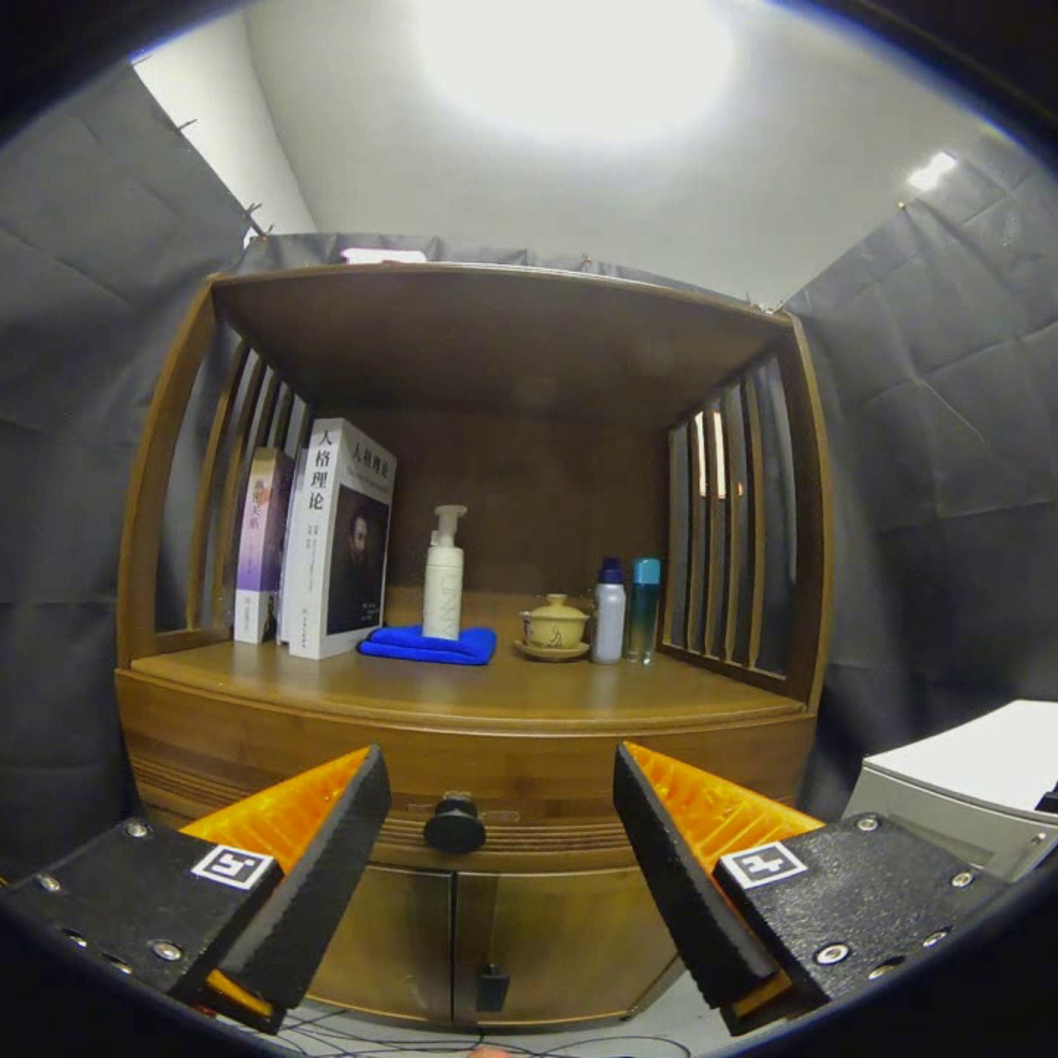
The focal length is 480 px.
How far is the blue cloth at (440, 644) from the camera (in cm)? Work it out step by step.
Physical size ≈ 14.2 cm
Opposite edges: (363, 641), (495, 647)
Apparent size = √((495 − 363)² + (647 − 641)²) = 132 px
Depth = focal length × physical size ÷ apparent size = 480 × 14.2 ÷ 132 = 51.6 cm
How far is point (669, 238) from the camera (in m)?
1.331
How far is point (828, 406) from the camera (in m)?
1.041
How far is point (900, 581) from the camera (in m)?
0.796
